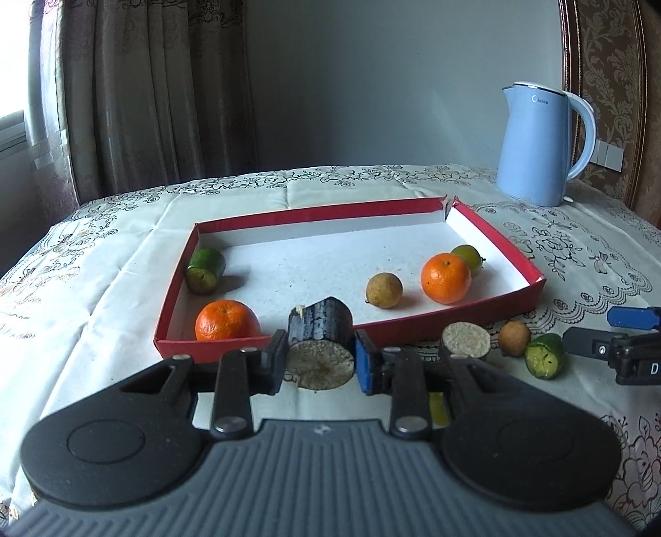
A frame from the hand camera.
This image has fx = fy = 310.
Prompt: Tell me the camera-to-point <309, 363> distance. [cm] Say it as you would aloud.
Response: twelve centimetres

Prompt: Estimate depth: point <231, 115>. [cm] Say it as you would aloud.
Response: one hundred thirteen centimetres

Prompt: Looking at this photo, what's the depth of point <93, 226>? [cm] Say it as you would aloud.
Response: forty-two centimetres

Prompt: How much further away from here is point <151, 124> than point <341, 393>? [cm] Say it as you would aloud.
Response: fifty-three centimetres

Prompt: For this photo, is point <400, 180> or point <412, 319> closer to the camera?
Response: point <412, 319>

